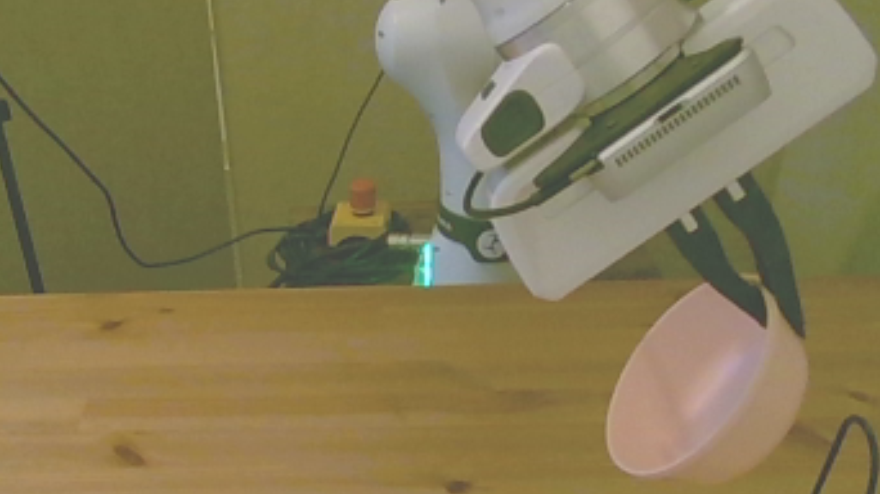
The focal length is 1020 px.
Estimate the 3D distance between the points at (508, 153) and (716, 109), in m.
0.10
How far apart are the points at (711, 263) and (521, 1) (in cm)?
17.1
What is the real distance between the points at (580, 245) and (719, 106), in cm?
9.3
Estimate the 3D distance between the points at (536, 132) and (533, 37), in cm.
4.4
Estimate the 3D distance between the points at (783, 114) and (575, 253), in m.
0.12
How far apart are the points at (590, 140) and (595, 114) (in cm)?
1.2
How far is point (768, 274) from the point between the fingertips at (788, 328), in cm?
4.0
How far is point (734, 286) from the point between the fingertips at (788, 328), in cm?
4.5
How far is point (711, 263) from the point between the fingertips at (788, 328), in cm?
6.3
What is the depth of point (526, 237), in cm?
52.2
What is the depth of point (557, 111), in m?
0.48
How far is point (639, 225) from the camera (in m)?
0.52
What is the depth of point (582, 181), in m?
0.51
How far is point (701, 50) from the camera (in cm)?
48.5
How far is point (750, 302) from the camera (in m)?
0.54
